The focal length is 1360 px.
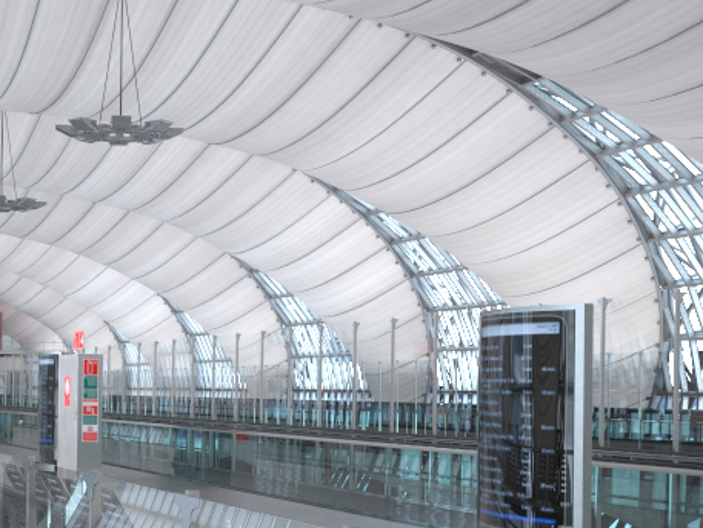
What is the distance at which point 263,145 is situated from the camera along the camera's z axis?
5438 centimetres

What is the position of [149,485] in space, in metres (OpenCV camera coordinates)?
(-2.76, 3.05, 18.50)

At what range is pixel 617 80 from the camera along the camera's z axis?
40.1m

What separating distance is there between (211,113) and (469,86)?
943 centimetres

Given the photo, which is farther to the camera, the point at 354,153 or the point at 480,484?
the point at 354,153

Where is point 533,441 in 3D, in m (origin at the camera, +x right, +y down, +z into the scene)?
(1.08, 1.07, 8.32)

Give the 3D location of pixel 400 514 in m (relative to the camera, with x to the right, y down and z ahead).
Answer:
(0.45, 2.26, 12.31)

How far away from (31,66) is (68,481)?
144 feet

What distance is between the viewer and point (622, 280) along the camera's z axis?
56.3 metres

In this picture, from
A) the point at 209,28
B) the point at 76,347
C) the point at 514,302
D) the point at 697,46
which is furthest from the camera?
the point at 514,302

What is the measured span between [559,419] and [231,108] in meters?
43.6

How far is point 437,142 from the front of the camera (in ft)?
172

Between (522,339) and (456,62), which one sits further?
(456,62)

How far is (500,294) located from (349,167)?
33.5 ft

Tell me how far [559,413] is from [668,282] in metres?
48.7

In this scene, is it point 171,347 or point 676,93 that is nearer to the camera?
point 171,347

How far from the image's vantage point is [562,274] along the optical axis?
56845 mm

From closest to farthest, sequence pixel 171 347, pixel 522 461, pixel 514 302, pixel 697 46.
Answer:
pixel 522 461
pixel 171 347
pixel 697 46
pixel 514 302

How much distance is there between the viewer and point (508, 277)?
5845 centimetres

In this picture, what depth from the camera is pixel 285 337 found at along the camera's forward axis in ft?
61.0

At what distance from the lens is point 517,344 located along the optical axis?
8.49m

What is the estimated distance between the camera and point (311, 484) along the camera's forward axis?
14.0 meters

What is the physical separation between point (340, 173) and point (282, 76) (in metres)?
7.60
